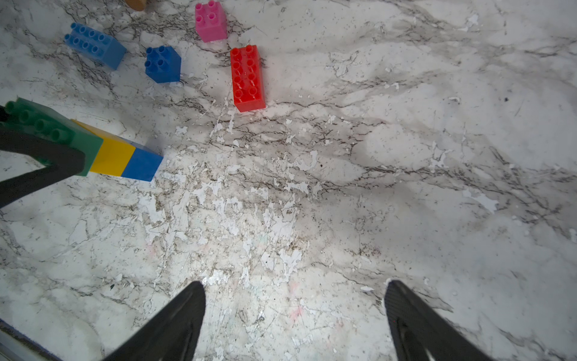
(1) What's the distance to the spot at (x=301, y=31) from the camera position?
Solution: Roughly 24.8 centimetres.
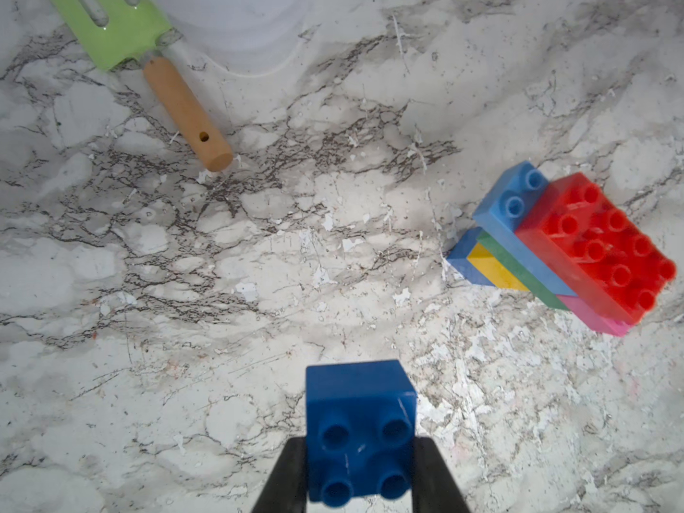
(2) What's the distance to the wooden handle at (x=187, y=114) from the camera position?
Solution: Roughly 23.2 centimetres.
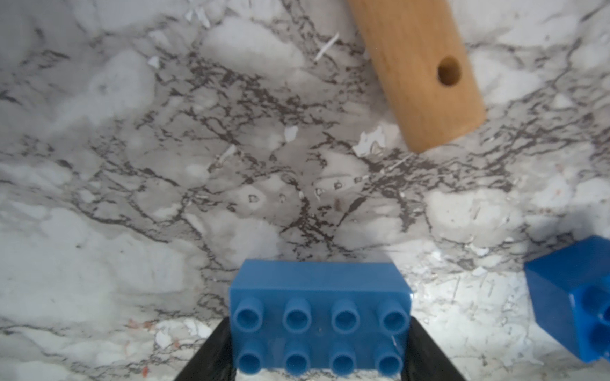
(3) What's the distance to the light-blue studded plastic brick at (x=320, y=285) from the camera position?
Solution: Roughly 8.1 centimetres.
